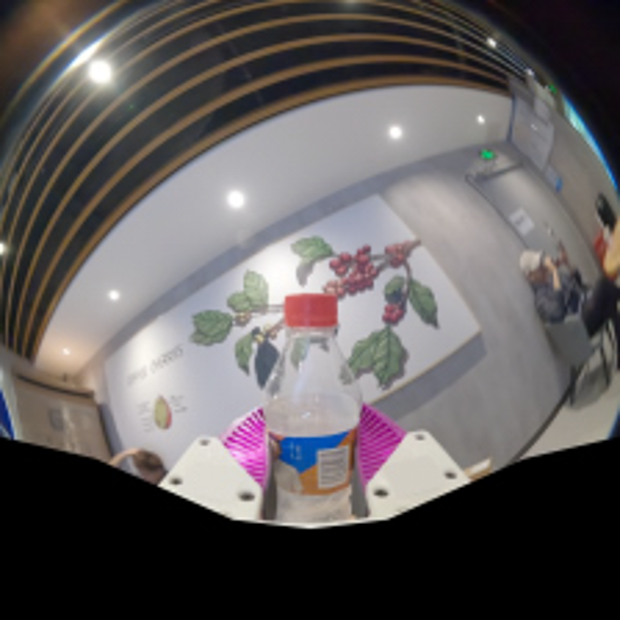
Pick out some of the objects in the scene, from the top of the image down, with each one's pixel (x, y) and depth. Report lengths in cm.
- round ceiling light: [236, 197], 150.3 cm
- coffee plant wall mural: [206, 361], 150.7 cm

